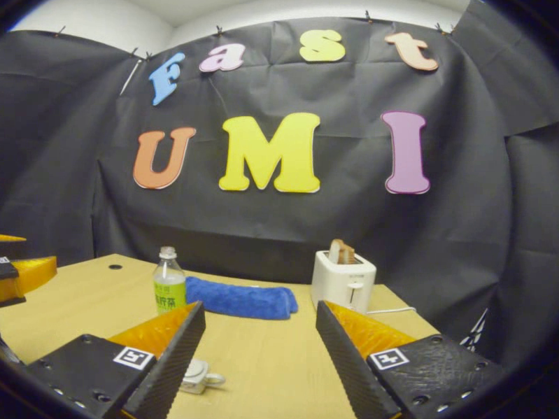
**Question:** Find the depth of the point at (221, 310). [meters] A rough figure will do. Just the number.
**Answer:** 0.49

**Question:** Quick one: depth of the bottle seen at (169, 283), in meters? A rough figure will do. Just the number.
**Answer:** 0.33

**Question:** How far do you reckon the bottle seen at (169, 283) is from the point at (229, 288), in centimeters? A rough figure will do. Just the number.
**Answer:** 31

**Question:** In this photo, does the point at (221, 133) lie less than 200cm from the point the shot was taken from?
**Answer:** yes

